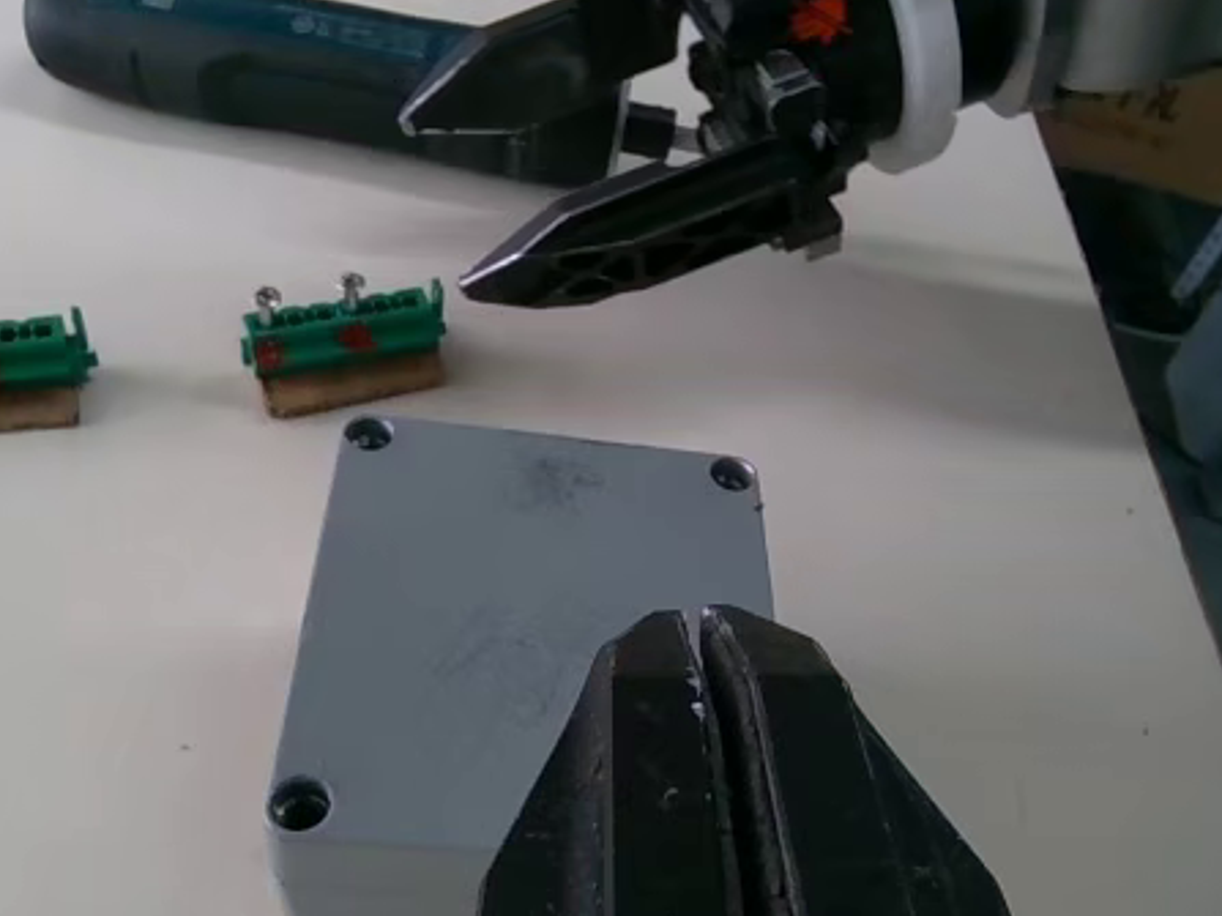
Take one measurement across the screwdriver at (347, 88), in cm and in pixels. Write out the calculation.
True size ≈ 3.6 cm
Opposite edges: (338, 139), (363, 8)
Size in pixels = √((363 − 338)² + (139 − 8)²) = 133 px
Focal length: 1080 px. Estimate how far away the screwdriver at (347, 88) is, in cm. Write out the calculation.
Distance from the camera = focal length × true size / size in pixels = 1080 × 3.6 / 133 = 29.2 cm
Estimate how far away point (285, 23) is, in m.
0.291
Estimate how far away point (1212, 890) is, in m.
0.206
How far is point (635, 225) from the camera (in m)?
0.228
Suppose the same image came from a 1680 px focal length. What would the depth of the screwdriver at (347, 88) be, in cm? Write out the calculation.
Distance from the camera = focal length × true size / size in pixels = 1680 × 3.6 / 133 = 45.5 cm
